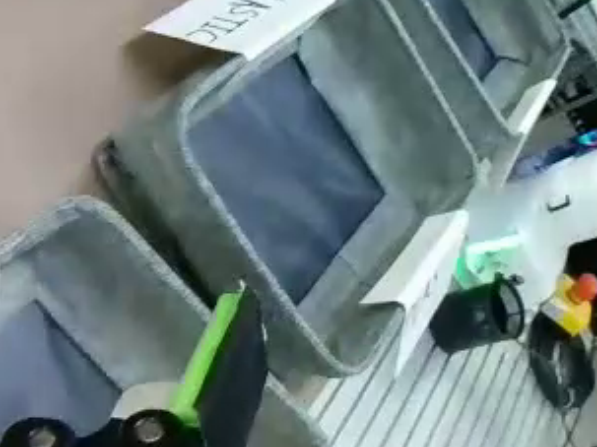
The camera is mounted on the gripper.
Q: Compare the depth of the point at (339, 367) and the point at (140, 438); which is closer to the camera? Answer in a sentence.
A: Weighing the point at (339, 367) against the point at (140, 438) for camera distance, the nearer is the point at (140, 438).
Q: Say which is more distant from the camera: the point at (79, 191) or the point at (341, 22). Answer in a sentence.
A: Given the point at (79, 191) and the point at (341, 22), the farther one from the lens is the point at (341, 22).
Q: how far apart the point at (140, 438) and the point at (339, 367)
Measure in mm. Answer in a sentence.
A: As the crow flies, the point at (140, 438) to the point at (339, 367) is 382 mm.
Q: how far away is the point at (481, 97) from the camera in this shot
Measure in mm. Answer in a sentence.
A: The camera is separated from the point at (481, 97) by 688 mm.
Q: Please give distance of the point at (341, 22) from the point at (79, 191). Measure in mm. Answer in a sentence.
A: The direct distance between the point at (341, 22) and the point at (79, 191) works out to 293 mm.
